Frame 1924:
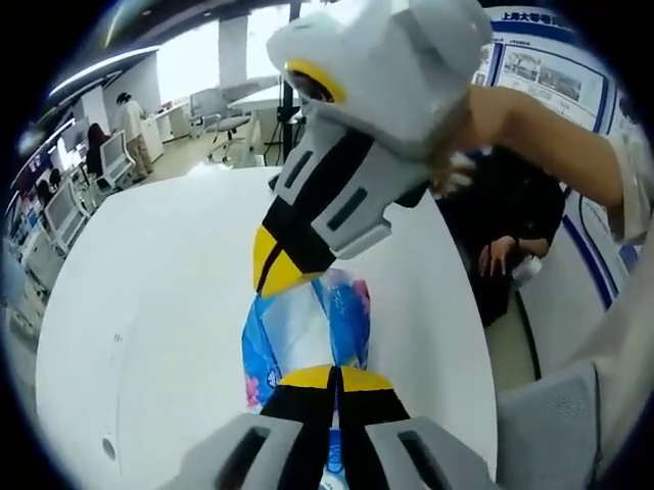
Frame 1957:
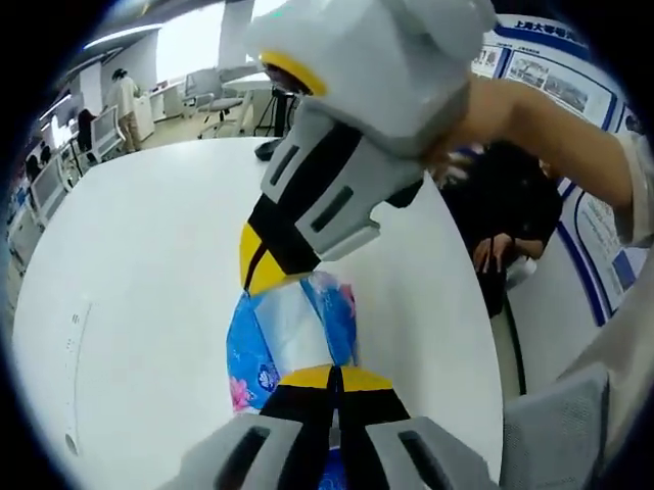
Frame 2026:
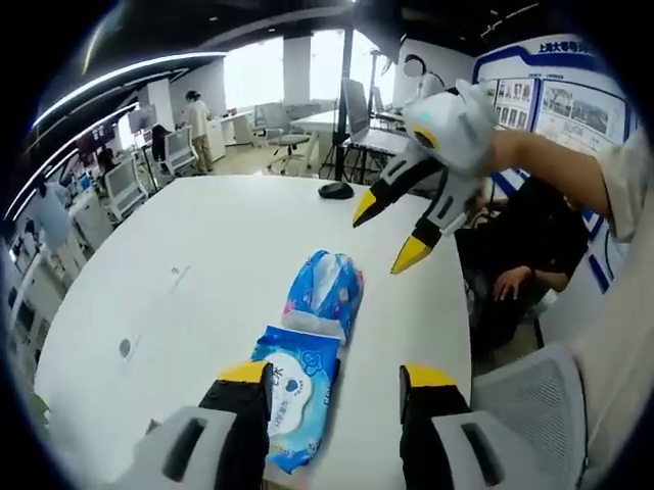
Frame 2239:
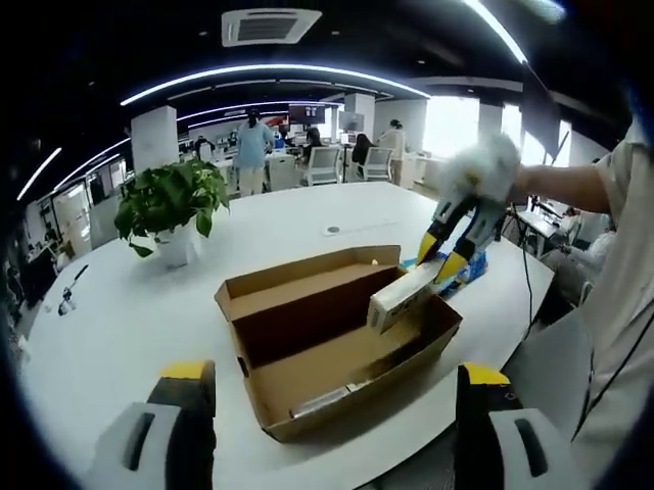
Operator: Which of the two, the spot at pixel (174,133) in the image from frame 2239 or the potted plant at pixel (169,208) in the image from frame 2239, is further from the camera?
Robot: the spot at pixel (174,133) in the image from frame 2239
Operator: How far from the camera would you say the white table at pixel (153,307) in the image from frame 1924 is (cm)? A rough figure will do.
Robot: roughly 25cm
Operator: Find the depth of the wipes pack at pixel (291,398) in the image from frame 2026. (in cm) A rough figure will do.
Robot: roughly 20cm
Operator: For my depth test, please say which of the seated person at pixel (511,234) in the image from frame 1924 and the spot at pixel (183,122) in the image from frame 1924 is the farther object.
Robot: the spot at pixel (183,122) in the image from frame 1924
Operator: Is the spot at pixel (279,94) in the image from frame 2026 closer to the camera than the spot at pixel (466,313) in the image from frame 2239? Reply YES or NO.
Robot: NO
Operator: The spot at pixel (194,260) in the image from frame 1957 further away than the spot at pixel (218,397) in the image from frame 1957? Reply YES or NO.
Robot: YES
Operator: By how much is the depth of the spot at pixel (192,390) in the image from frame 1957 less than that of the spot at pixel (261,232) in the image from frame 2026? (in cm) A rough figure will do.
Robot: 33cm
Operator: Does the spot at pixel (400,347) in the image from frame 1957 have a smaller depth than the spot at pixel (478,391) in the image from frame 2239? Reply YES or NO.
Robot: NO
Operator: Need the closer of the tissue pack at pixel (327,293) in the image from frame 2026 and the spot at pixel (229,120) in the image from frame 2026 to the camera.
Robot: the tissue pack at pixel (327,293) in the image from frame 2026
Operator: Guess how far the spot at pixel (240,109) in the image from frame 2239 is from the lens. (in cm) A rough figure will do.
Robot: roughly 461cm
